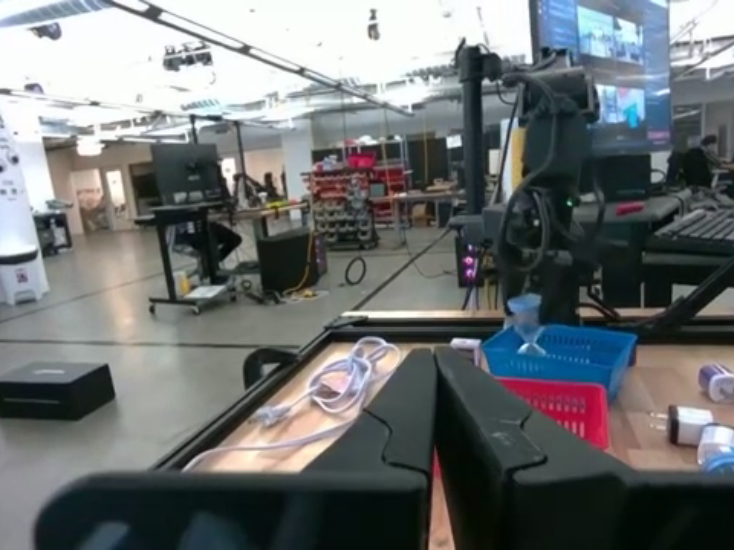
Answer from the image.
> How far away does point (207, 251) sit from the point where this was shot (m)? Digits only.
4.40
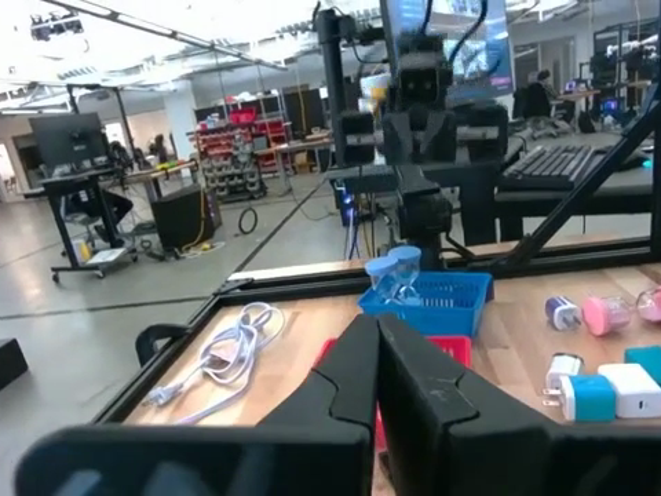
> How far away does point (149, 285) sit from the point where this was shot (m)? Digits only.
3.58
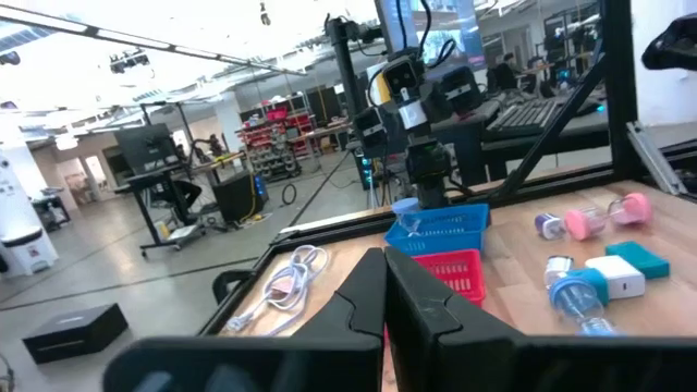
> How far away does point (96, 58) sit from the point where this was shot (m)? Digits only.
4.50
